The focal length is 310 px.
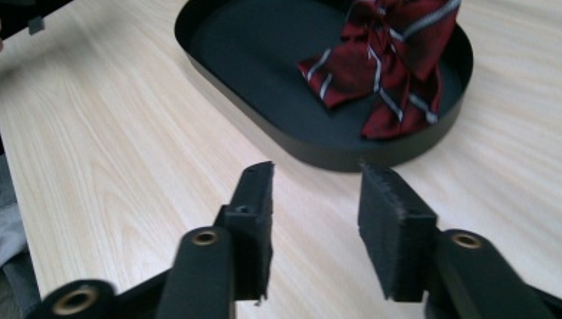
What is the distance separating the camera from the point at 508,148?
7.50 inches

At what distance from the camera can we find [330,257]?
7.14 inches

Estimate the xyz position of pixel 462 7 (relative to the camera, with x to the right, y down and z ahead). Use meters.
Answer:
(0.160, -0.134, 0.272)

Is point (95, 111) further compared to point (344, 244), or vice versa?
point (95, 111)

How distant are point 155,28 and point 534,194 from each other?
0.407 meters

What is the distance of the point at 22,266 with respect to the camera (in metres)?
0.329

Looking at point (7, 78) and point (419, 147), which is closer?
point (419, 147)

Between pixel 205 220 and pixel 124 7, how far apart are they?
37.5 centimetres

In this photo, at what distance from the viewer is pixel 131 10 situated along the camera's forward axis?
427 millimetres

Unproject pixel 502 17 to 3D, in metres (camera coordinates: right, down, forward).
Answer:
(0.183, -0.116, 0.253)

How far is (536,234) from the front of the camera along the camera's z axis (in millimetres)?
161

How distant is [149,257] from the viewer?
211 mm

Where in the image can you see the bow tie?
(390, 56)

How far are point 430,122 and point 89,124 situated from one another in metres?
0.305

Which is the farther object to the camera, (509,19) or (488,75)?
(509,19)

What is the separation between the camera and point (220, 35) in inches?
13.20

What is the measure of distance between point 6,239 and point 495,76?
48.9 cm

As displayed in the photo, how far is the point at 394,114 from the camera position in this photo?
209 mm
